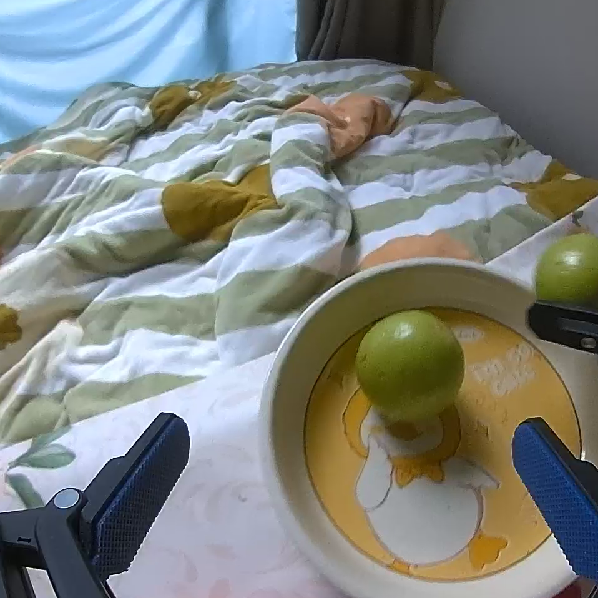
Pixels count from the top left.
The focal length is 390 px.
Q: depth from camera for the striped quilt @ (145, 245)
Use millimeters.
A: about 480 mm
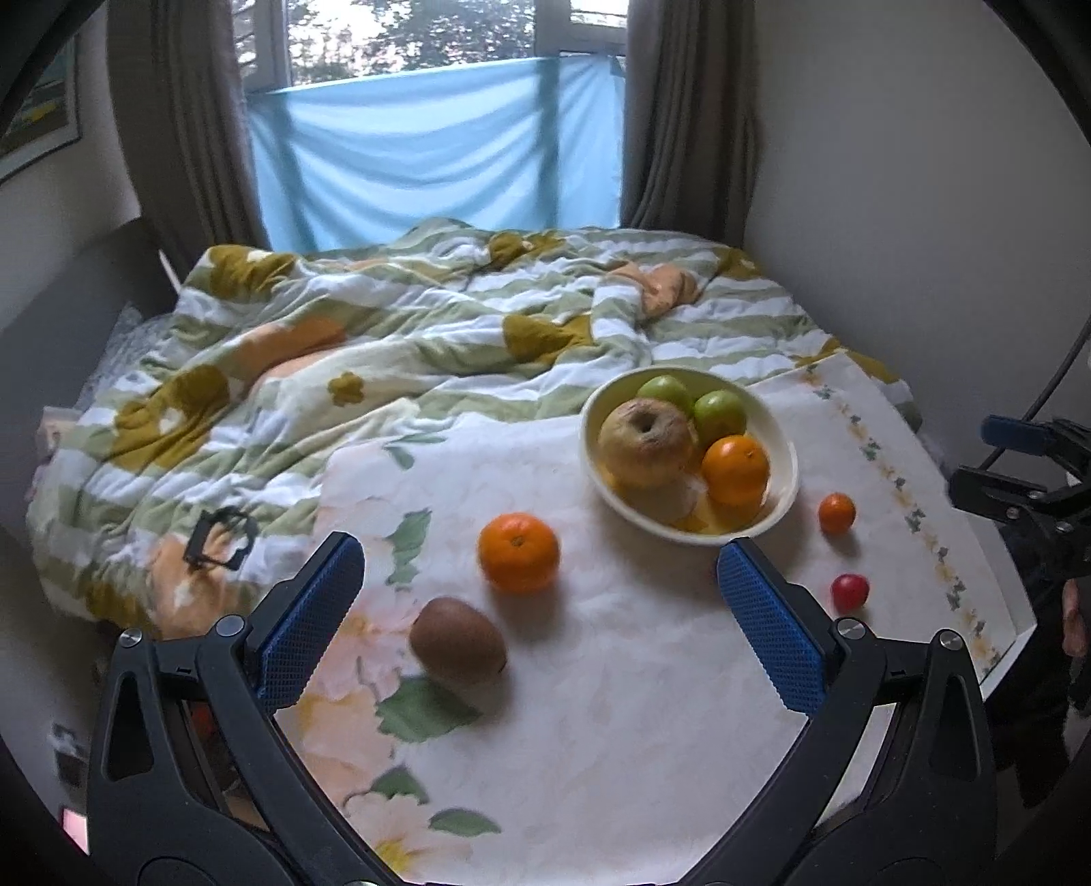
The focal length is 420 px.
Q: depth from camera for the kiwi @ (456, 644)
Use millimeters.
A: about 220 mm
